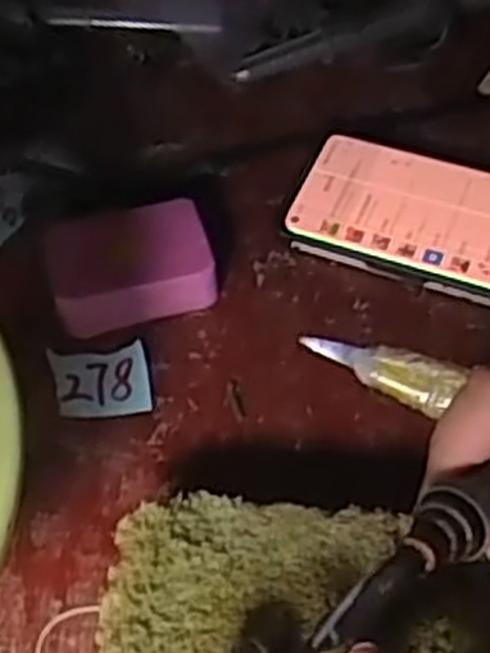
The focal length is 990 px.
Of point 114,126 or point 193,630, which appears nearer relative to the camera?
point 193,630

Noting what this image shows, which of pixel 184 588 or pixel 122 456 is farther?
pixel 122 456

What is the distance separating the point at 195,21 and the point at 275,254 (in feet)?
0.561

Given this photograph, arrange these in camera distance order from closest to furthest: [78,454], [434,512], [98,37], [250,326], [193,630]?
[434,512], [193,630], [78,454], [250,326], [98,37]

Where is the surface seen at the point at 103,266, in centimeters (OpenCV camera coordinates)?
(-6.2, -2.6, 43.2)

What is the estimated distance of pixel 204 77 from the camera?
0.546 meters

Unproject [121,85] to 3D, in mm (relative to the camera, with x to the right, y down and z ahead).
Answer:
(-67, -130, 540)

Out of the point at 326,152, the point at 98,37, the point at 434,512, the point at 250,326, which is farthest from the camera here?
the point at 98,37

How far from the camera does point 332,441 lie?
0.405 meters

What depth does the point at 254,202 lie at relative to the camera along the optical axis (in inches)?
19.37

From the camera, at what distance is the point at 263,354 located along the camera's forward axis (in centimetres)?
43.5

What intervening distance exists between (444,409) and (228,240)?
0.189 meters

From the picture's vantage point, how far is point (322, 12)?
55.7 centimetres

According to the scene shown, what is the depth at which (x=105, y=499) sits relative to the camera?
0.392 metres

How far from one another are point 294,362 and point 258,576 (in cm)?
12.7

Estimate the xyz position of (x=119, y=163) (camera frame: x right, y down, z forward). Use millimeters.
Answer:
(-64, -83, 506)

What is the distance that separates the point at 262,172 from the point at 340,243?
0.066m

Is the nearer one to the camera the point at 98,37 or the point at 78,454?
the point at 78,454

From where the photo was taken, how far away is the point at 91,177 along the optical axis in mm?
490

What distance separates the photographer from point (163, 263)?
0.432m

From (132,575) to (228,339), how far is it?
0.138m

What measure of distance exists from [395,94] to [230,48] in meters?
0.096

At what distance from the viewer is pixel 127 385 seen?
42.5 centimetres
